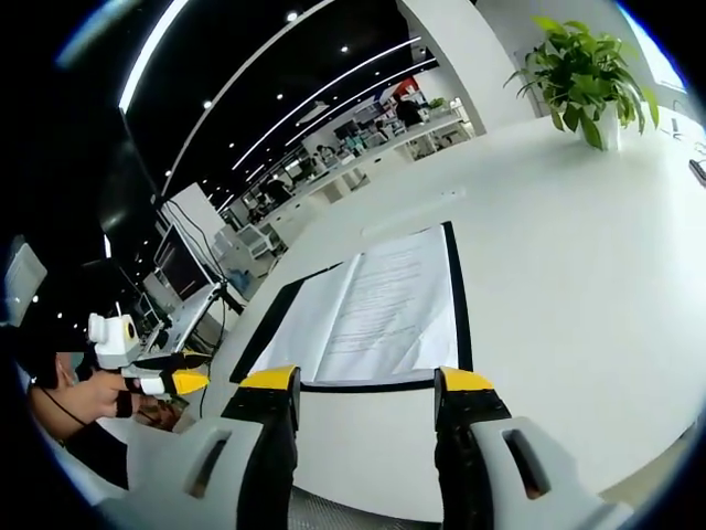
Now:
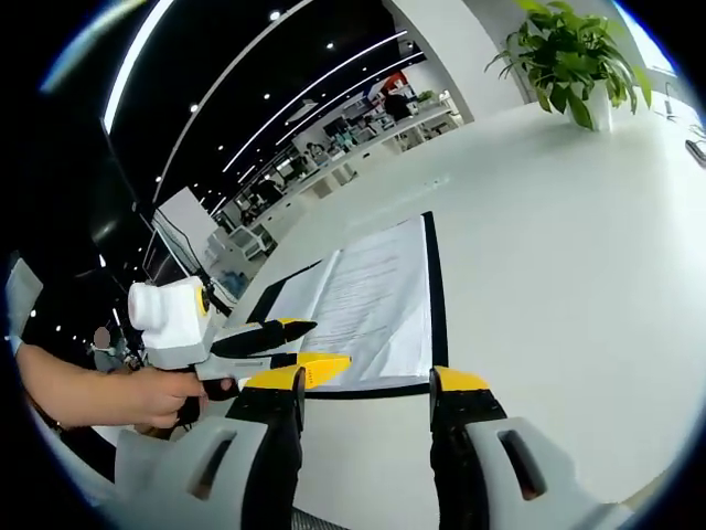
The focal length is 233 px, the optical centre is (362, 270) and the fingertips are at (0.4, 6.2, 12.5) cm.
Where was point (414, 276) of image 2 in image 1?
[438, 281]
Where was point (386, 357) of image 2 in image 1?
[417, 353]
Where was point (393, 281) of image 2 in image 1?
[418, 284]
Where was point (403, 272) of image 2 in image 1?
[427, 277]
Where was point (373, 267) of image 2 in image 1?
[397, 271]
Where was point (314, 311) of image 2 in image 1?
[339, 311]
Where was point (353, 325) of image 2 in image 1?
[381, 324]
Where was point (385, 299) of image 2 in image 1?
[412, 301]
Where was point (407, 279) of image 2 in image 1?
[432, 284]
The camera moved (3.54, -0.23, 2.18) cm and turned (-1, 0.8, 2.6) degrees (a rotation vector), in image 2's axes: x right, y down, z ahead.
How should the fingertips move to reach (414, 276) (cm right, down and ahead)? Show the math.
Same point in image 1: (438, 281)
Lens distortion: too large to triangulate
Depth ≈ 28.8 cm
Right of the camera = (x - centre x) * depth / focal length = (414 - 362) * 28.8 / 233 = 6.4 cm
Down from the camera = (y - centre y) * depth / focal length = (276 - 270) * 28.8 / 233 = 0.7 cm
Offset = (right, down, depth) - fingertips = (6.4, 0.7, 28.8) - (0.4, 6.2, 12.5) = (6.0, -5.5, 16.3) cm
Would the fingertips close on that exact spot? no
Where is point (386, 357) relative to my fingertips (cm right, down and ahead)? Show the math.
Same point in image 1: (417, 353)
Lens distortion: too large to triangulate
Depth ≈ 20.8 cm
Right of the camera ≈ 2.2 cm
Down from the camera ≈ 8.2 cm
Offset = (right, down, depth) - fingertips = (2.2, 8.2, 20.8) - (0.4, 6.2, 12.5) = (1.8, 2.0, 8.3) cm
Would the fingertips close on that exact spot? no
